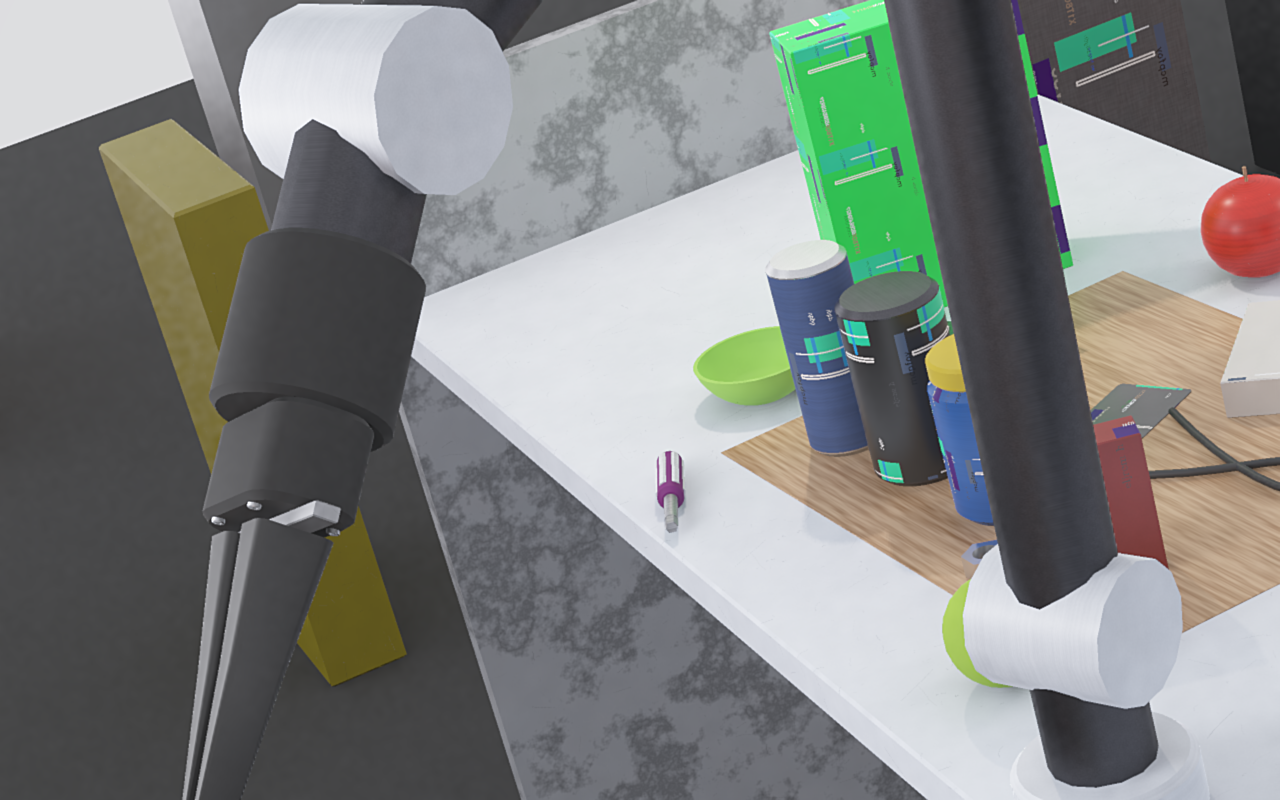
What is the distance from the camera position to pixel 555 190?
2.45 metres

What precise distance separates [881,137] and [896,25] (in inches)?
29.39

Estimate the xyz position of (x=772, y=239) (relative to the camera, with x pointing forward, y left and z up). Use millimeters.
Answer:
(2355, -102, 124)

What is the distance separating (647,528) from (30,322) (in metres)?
3.30

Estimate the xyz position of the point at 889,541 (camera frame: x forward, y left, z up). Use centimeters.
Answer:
(184.9, -15.1, -8.6)

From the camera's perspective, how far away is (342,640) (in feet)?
11.79

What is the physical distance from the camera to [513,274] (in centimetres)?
242.9

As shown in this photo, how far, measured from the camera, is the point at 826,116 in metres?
2.08

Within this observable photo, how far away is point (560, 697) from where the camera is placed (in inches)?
101.80

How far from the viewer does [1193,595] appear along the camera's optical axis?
5.573 ft

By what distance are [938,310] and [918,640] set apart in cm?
23.9

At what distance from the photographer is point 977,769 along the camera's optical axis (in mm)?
1594

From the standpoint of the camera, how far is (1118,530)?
171.8 cm

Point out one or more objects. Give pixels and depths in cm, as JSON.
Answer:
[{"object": "screwdriver", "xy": [670, 486], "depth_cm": 195.8}, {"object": "bowl", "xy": [747, 368], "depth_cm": 212.0}]

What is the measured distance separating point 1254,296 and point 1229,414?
0.18m

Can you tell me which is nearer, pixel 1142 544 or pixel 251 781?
pixel 1142 544

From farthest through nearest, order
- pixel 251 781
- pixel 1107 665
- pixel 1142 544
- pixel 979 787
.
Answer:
pixel 251 781 → pixel 1142 544 → pixel 979 787 → pixel 1107 665

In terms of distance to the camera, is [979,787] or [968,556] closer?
[979,787]
